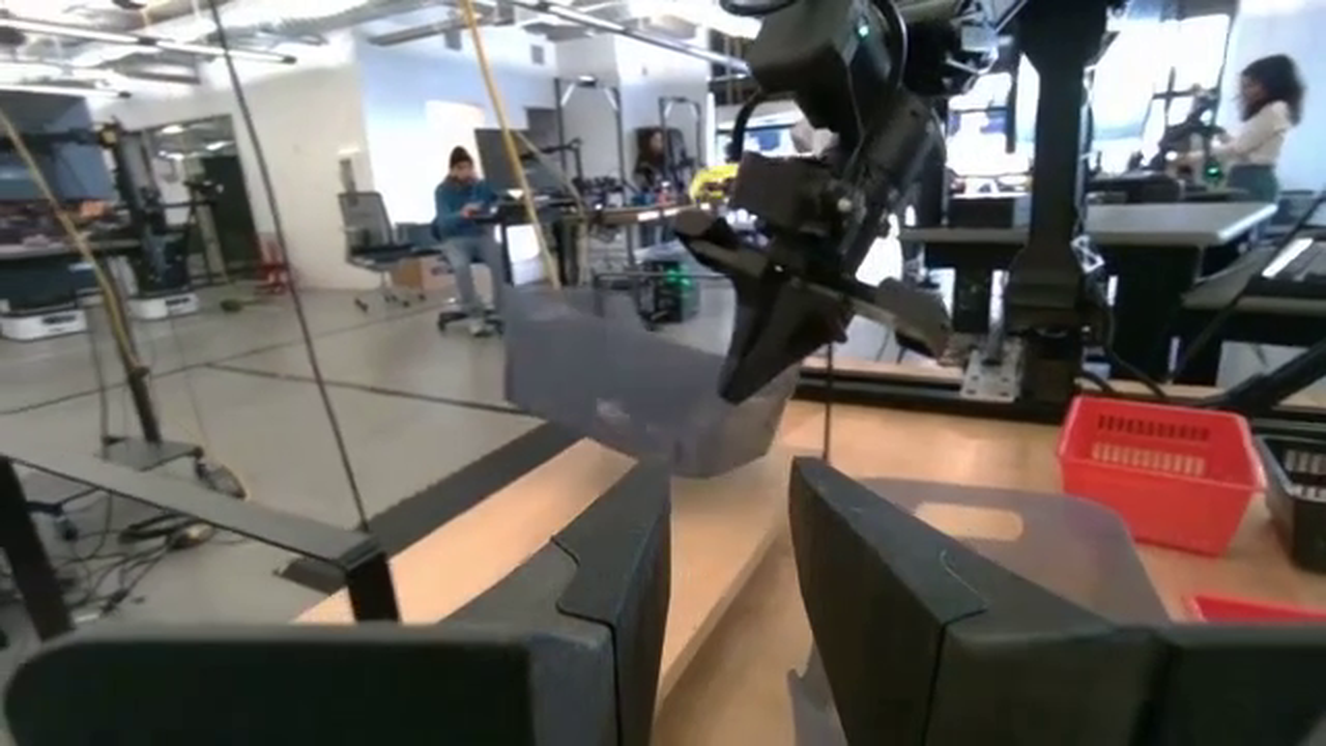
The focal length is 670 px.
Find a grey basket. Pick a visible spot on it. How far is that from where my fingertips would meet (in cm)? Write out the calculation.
Where the fingertips would meet: at (730, 497), depth ~ 11.0 cm
Grey basket: at (618, 384), depth ~ 42.4 cm
Forward = object depth - fingertip depth = 42.4 - 11.0 = 31.4 cm
Right of the fingertips ~ -4.2 cm
Down from the fingertips ~ -1.6 cm
Total distance = sqrt(forward**2 + right**2 + down**2) = sqrt(31.4**2 + (-4.2)**2 + (-1.6)**2) = 31.7 cm
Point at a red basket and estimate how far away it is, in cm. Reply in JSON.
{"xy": [1148, 475], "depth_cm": 43.6}
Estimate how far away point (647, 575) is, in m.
0.08
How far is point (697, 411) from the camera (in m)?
0.41
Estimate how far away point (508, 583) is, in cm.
6.7
